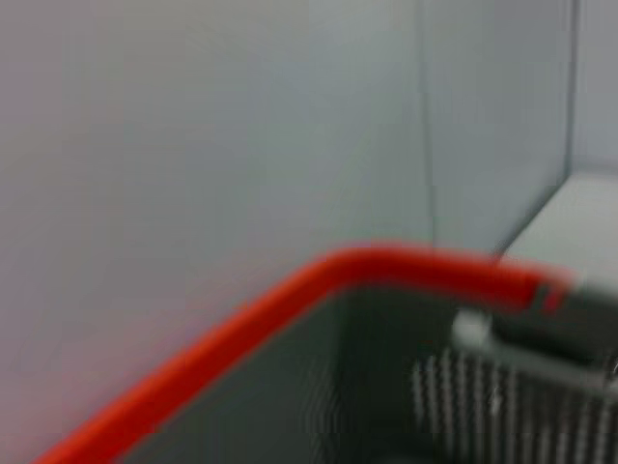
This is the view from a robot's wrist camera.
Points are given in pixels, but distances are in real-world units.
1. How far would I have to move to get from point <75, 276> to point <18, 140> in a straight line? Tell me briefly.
Best guess: 6.6 centimetres.
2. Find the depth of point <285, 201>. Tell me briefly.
36.8 centimetres.
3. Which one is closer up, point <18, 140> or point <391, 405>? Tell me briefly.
Point <18, 140> is in front.
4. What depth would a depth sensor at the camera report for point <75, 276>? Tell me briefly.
Looks like 26.9 centimetres.
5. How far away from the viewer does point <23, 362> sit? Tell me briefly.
25.9 centimetres or so.
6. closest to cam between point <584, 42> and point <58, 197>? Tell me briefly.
Point <58, 197>, I think.
